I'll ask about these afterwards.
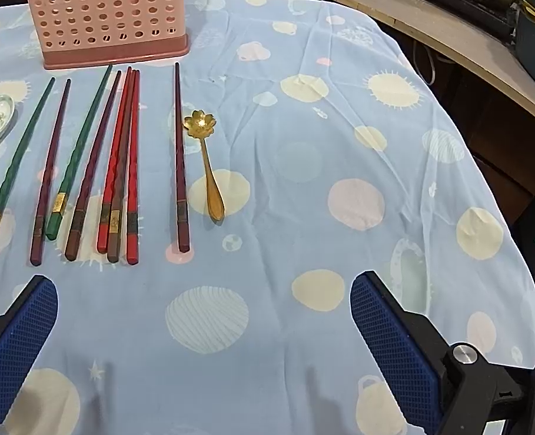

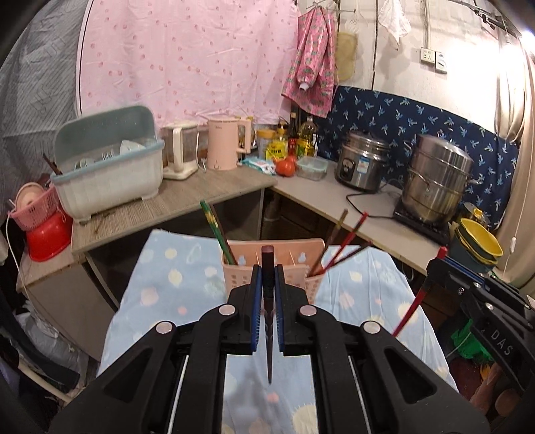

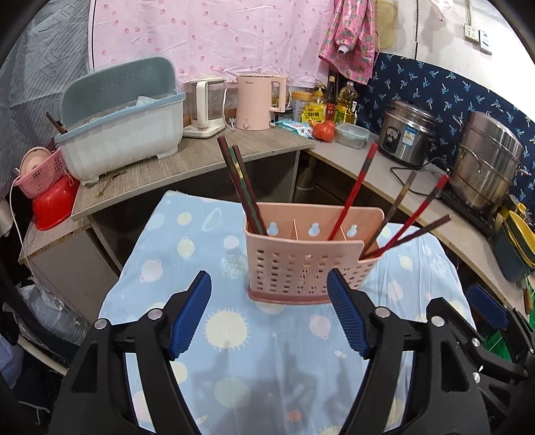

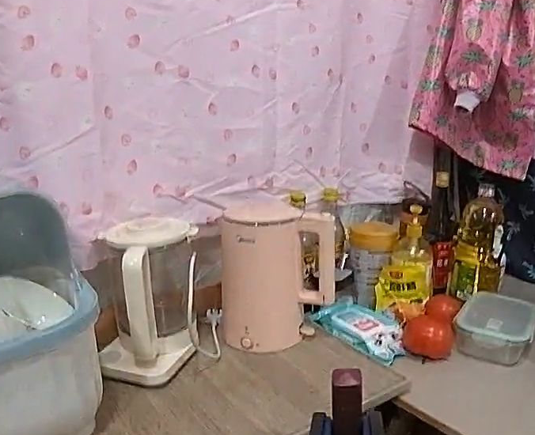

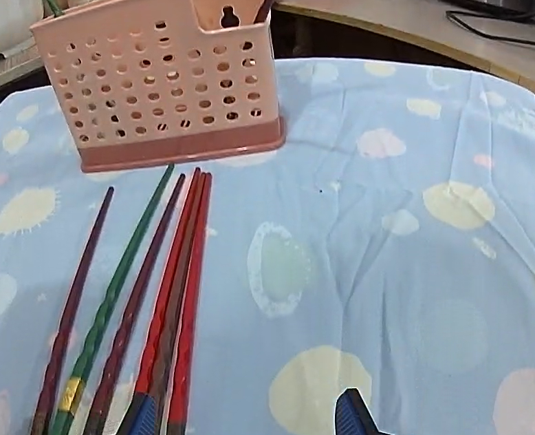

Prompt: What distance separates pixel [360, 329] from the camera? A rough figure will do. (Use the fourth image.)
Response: 0.84 metres

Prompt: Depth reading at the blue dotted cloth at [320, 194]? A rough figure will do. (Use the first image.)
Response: 0.28 metres

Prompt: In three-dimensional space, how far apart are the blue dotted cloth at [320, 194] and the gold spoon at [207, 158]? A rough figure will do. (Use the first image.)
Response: 0.09 metres

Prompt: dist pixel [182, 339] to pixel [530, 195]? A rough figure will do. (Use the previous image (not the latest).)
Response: 0.90 metres

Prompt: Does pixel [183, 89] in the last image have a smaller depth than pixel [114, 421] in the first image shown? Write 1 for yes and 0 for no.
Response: 0

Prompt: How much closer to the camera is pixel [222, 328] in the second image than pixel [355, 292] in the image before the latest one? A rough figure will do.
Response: 0.92 metres

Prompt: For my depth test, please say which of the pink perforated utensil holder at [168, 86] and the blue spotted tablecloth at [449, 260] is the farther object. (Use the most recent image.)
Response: the pink perforated utensil holder

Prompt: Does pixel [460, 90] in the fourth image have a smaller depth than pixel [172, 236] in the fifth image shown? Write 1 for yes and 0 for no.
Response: 0

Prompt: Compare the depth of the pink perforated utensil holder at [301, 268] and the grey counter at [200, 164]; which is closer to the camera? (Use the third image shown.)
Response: the pink perforated utensil holder

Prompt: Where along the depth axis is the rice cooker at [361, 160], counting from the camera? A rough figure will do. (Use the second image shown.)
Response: 0.83 metres

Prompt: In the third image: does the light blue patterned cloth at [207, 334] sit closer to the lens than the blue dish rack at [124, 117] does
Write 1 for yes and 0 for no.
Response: 1

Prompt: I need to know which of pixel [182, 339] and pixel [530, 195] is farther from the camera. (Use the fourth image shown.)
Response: pixel [530, 195]

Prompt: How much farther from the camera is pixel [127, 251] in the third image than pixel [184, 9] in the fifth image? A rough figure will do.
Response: 0.40 metres

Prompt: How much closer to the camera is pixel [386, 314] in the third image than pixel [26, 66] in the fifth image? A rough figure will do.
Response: 0.49 metres

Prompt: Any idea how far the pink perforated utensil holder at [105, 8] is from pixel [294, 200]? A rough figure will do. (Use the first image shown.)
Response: 0.29 metres

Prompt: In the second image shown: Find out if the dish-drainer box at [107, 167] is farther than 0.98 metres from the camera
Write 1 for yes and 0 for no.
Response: 0

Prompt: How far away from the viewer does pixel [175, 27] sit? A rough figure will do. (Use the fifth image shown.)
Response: 0.28 metres

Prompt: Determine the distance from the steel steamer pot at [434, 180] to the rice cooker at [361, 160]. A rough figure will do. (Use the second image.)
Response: 0.36 metres

